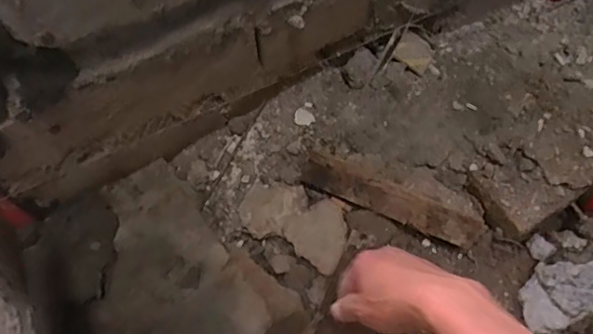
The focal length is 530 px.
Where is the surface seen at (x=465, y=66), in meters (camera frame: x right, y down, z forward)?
(0.238, -0.141, 0.732)

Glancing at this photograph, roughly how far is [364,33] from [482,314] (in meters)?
0.46

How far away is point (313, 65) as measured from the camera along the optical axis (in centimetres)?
73.8

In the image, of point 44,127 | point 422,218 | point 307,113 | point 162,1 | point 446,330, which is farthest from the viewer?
point 307,113

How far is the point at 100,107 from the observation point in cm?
58.8

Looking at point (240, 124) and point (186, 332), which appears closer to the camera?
point (186, 332)

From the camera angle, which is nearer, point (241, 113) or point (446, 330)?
point (446, 330)

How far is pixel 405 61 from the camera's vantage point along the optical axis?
735 mm

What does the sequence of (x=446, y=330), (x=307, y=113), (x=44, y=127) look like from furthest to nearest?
(x=307, y=113) > (x=44, y=127) > (x=446, y=330)

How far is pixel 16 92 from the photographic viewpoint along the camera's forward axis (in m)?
0.52

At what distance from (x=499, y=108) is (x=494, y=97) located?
0.056 feet

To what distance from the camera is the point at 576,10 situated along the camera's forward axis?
774 mm

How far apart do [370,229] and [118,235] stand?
0.33 m

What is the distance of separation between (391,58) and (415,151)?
13.8 centimetres

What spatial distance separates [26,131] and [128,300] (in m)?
0.23

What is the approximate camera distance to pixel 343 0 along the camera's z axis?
0.64m

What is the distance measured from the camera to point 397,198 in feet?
2.21

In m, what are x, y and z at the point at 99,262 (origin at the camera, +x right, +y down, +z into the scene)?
(-0.239, 0.117, 0.645)

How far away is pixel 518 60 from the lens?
0.73 m

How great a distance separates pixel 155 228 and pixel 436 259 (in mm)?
374

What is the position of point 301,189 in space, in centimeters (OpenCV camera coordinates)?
(0.7, 3.0, 71.4)

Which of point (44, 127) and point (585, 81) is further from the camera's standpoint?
point (585, 81)

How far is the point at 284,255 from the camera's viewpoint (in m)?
0.68
